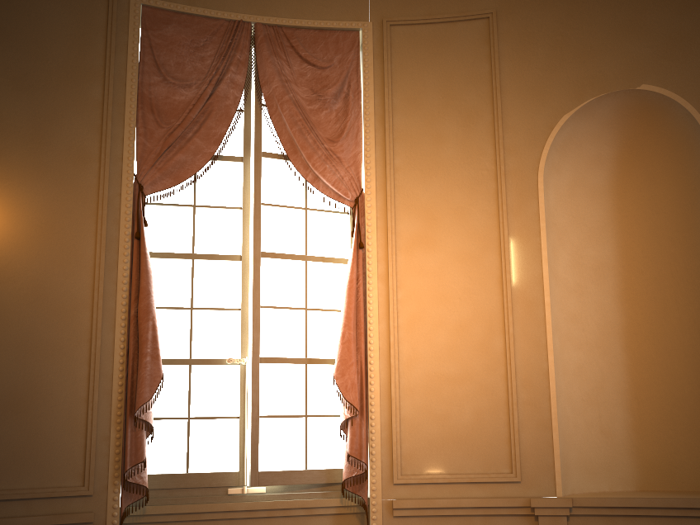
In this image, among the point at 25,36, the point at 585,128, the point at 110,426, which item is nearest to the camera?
the point at 110,426

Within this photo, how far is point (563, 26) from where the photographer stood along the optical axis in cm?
439

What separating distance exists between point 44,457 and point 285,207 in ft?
6.22

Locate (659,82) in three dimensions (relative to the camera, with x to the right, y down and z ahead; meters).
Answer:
(1.73, -1.01, 4.07)

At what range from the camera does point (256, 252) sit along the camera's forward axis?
432 centimetres

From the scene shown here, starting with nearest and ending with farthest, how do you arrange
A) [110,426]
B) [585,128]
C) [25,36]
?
[110,426], [25,36], [585,128]

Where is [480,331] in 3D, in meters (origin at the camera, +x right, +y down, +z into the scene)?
(0.74, 0.39, 4.11)

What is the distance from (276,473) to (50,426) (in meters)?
1.20

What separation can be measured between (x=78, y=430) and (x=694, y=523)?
3.14m

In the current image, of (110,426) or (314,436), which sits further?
(314,436)

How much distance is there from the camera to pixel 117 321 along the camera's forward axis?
155 inches

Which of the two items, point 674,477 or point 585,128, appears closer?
point 674,477

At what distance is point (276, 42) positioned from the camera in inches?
181

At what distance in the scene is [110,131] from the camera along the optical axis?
414 centimetres

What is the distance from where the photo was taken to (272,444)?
13.5ft

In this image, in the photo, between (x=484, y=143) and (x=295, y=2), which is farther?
(x=295, y=2)

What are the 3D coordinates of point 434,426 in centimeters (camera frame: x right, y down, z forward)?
(47, 92, 403)

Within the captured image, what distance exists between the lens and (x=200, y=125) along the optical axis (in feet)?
14.2

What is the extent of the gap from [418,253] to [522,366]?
2.91 ft

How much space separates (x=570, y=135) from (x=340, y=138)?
1380 millimetres

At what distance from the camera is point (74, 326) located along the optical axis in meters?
3.85

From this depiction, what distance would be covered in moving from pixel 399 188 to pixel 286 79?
0.96 metres

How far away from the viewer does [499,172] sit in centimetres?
429
